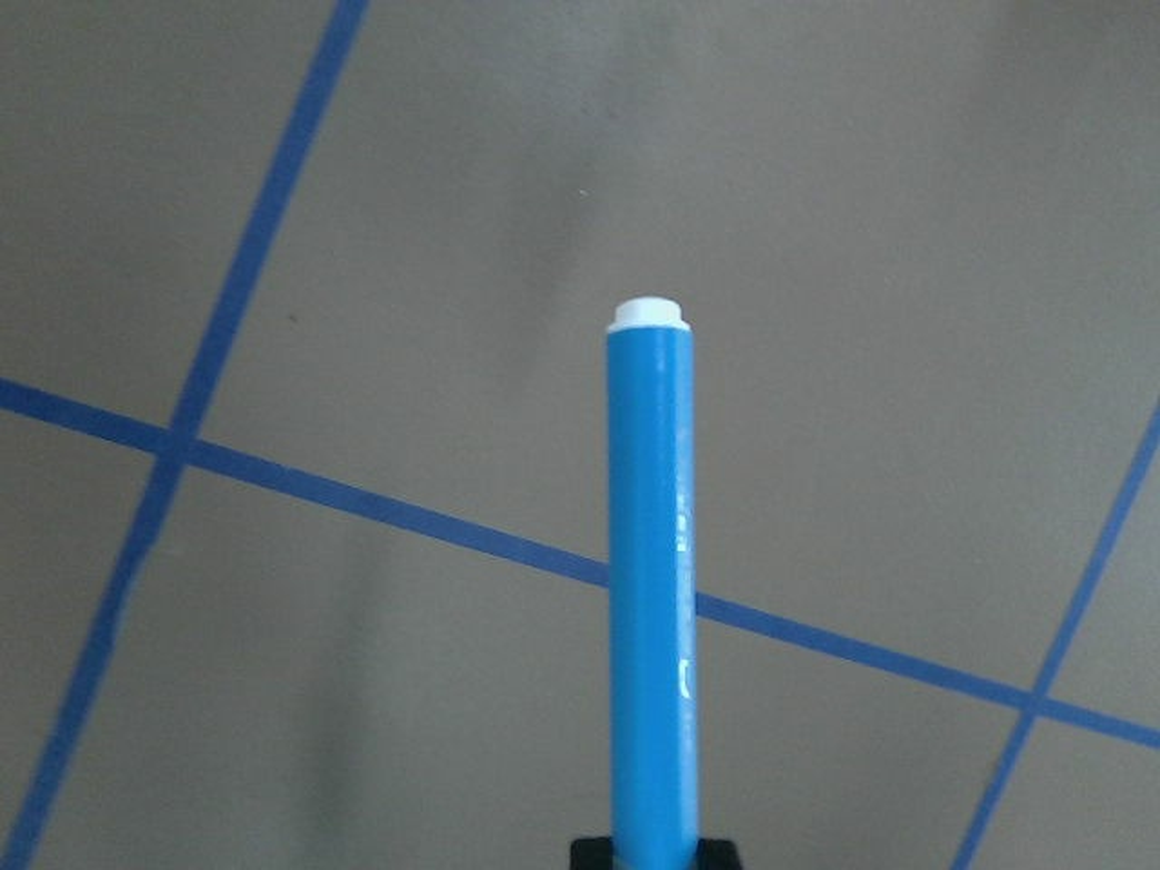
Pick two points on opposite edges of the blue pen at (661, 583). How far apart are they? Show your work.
Real size ≈ 1.4 cm
Edge pixels: (611, 584), (693, 583)
Size in the image = √((693 − 611)² + (584 − 583)²) = 82 px
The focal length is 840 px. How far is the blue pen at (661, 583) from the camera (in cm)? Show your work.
Depth = focal length × real size / size in the image = 840 × 1.4 / 82 = 14.3 cm
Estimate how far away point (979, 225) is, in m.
0.35
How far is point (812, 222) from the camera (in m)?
0.33
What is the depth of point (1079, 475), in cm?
38.6
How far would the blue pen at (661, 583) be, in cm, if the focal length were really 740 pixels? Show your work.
Depth = focal length × real size / size in the image = 740 × 1.4 / 82 = 12.6 cm
